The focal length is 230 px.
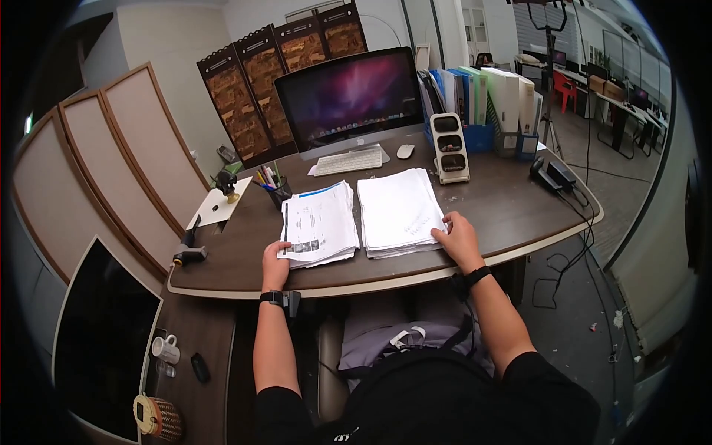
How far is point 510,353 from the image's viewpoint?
0.955 feet

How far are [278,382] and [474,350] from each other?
1.450 feet

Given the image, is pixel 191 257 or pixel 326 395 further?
pixel 191 257

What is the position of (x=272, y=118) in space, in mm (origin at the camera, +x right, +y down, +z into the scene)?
(-998, -1170, 2441)

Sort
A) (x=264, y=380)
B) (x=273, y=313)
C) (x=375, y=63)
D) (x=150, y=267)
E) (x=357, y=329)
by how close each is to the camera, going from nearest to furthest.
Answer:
(x=264, y=380), (x=273, y=313), (x=357, y=329), (x=375, y=63), (x=150, y=267)

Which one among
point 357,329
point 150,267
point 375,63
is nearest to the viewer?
point 357,329

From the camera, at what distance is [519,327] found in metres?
0.310

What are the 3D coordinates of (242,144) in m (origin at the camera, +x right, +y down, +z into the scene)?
(-1.425, -0.901, 2.546)

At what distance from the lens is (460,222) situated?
0.492 meters

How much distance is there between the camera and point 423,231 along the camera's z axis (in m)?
0.575

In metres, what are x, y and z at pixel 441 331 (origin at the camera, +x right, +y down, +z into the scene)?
(0.217, 0.292, 0.493)

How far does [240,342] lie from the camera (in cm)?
58.6

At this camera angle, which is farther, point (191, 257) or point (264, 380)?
point (191, 257)

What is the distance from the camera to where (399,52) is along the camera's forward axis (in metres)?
0.646

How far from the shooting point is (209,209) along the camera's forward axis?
96.8 centimetres

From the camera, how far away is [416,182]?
0.704m

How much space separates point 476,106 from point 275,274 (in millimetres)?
867

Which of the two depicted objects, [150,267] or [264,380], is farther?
[150,267]

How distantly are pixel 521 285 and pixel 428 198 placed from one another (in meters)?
0.699

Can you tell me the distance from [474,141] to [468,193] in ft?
0.936

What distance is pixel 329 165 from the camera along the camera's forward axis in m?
0.954

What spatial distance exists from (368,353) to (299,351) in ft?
1.928

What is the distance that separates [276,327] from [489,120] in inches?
38.39
